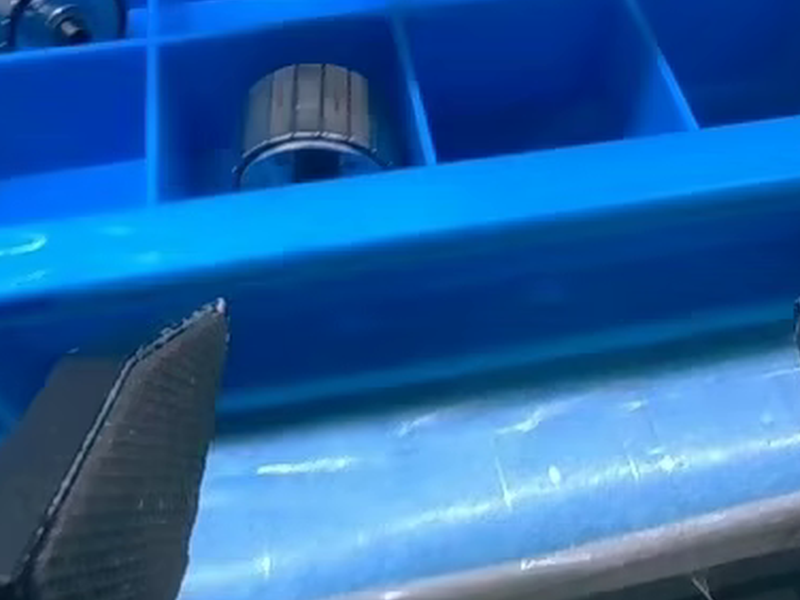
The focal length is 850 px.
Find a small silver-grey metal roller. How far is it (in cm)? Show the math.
Position in the image: (313, 122)
Edges: (243, 131), (378, 113)
Size in the image = √((378 - 243)² + (131 - 113)²) = 136 px
Physical size ≈ 2.8 cm
Distance = focal length × physical size / size in the image = 850 × 2.8 / 136 = 17.5 cm
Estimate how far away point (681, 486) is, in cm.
16.8
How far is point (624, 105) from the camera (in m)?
0.19
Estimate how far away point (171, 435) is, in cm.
8.5
